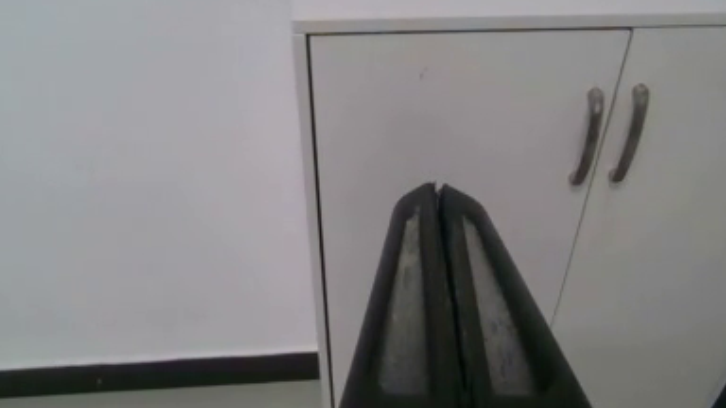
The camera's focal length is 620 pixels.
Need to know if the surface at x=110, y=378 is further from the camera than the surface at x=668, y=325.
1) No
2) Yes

2)

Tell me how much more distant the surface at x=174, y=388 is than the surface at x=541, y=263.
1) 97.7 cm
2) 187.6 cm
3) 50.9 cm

3)

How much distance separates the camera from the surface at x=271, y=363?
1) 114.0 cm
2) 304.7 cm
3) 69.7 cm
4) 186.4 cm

1)

